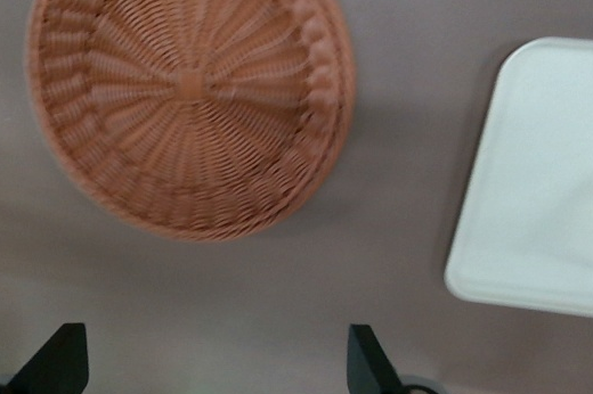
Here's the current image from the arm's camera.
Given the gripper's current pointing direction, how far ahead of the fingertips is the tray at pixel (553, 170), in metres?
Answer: Looks like 0.261m.
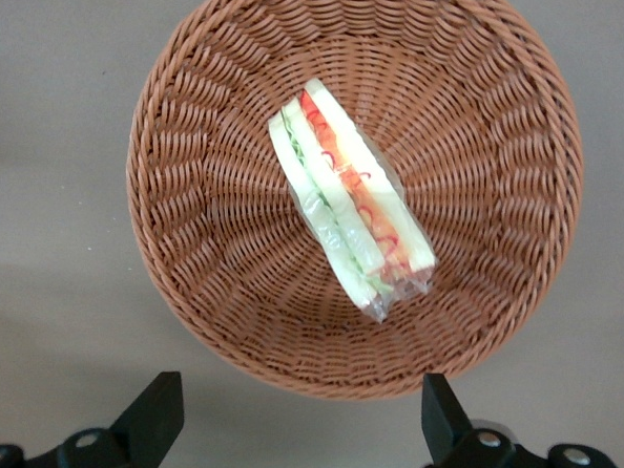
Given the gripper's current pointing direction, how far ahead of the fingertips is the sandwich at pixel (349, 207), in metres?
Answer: Looks like 0.065m.
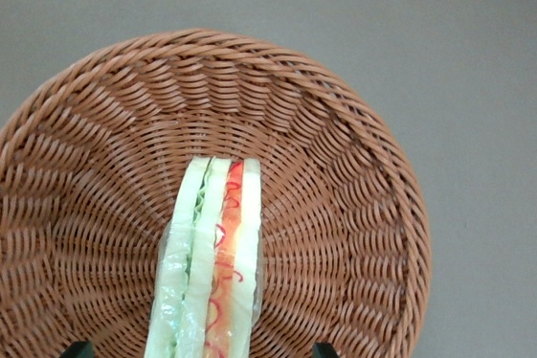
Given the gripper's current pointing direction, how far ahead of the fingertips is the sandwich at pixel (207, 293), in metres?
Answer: Looks like 0.024m.
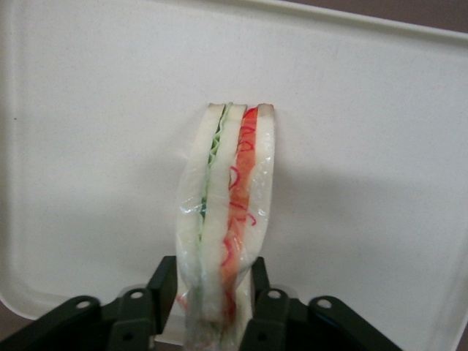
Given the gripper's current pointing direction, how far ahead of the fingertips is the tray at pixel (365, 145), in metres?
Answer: Looks like 0.052m.
